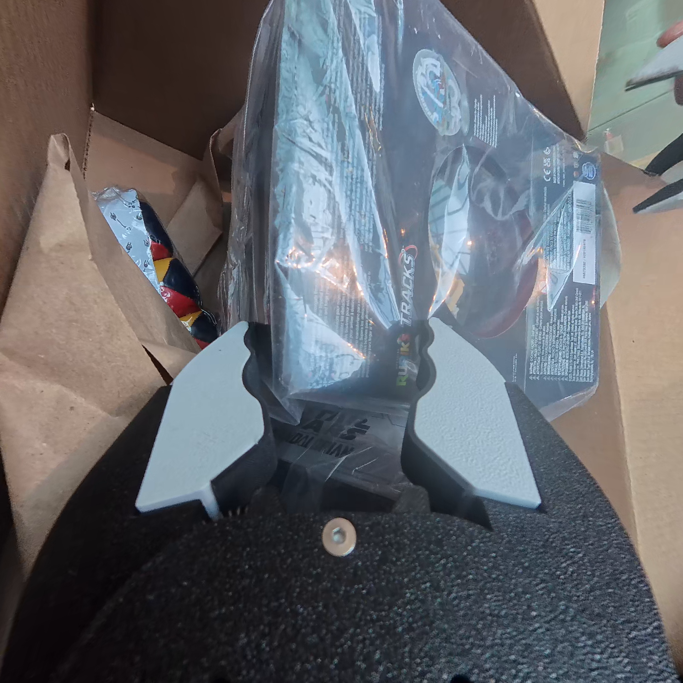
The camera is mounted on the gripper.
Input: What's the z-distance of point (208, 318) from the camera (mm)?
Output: 235 millimetres
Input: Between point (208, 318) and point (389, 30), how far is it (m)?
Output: 0.207 metres
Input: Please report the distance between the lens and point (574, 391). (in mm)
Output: 213 millimetres
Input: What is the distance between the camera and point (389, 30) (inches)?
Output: 4.9 inches
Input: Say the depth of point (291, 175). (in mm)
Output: 107 millimetres
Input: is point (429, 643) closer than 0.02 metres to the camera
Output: No
